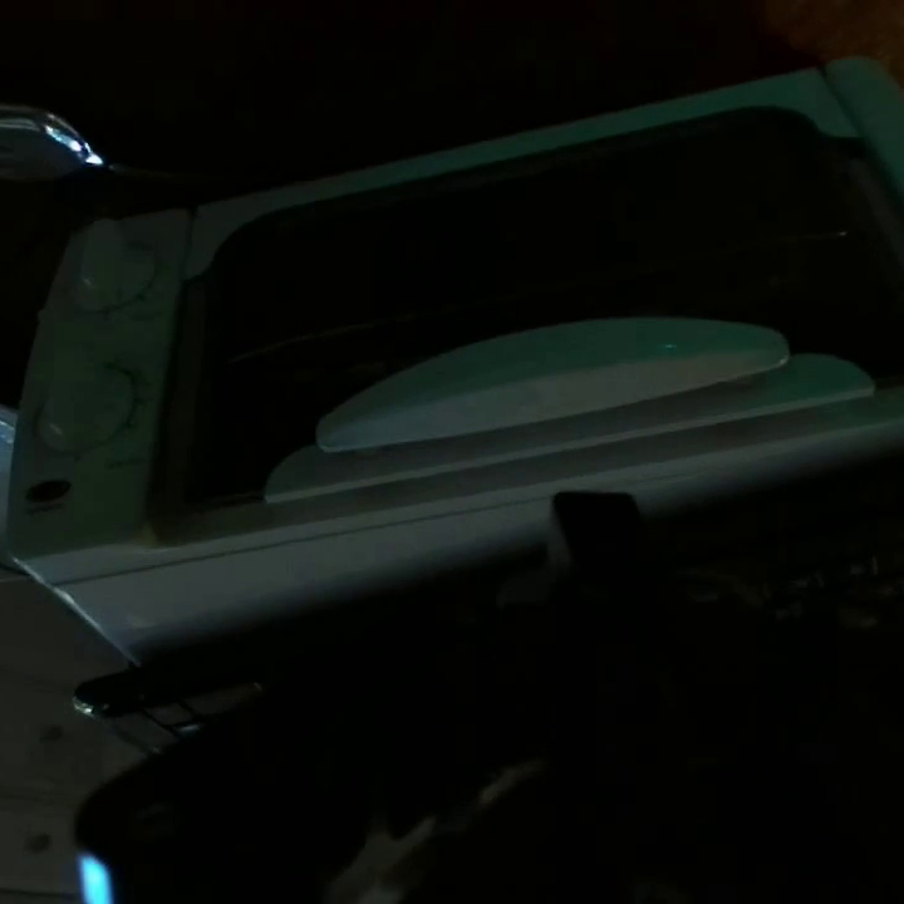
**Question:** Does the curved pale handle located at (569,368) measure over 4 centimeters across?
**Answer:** no

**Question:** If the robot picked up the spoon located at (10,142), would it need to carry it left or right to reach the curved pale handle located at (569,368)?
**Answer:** right

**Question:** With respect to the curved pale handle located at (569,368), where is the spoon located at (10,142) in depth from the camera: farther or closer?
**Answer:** farther

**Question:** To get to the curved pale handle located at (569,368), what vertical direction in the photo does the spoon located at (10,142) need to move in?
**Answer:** down

